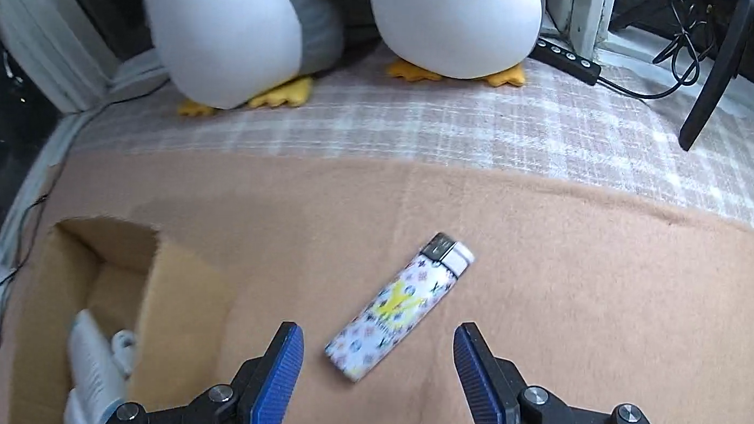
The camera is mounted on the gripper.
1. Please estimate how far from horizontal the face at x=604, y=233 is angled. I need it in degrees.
0
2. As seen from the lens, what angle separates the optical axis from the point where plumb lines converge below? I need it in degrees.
33
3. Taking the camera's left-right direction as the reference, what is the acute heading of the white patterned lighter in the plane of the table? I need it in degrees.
44
